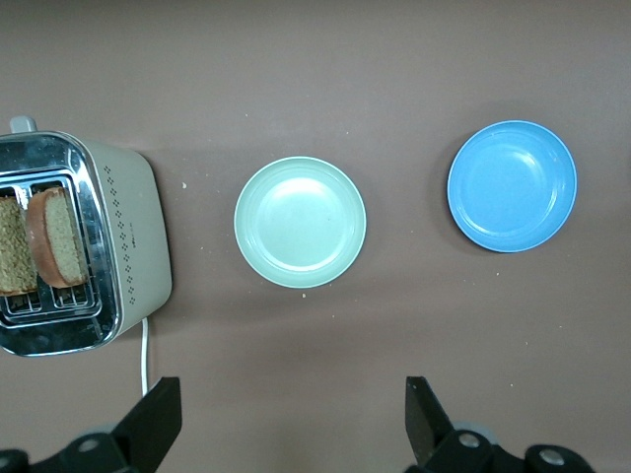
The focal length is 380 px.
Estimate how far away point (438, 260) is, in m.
0.604
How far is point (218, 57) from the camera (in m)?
0.565
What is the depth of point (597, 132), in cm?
58.3
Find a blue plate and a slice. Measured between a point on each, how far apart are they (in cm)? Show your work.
Blue plate: at (511, 184), depth ~ 58.2 cm
Slice: at (53, 238), depth ~ 38.5 cm
Gap in the image plane ~ 57.0 cm
Depth gap = 58.2 - 38.5 = 19.7 cm
Total distance = sqrt(gap in the image plane**2 + depth gap**2) = sqrt(57.0**2 + 19.7**2) = 60.3 cm
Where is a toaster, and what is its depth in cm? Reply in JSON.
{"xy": [108, 181], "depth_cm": 43.6}
